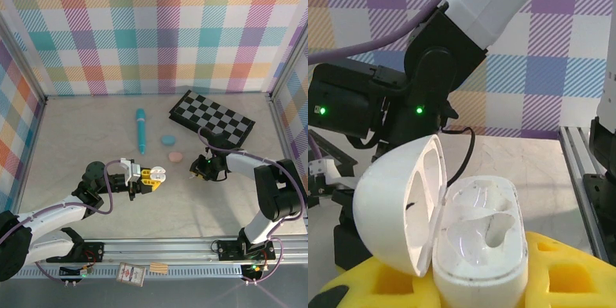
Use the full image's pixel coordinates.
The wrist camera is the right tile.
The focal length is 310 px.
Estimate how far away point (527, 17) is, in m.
0.641
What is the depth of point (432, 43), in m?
0.263
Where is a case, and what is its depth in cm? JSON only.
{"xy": [482, 256], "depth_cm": 6.1}
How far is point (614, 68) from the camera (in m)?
0.345
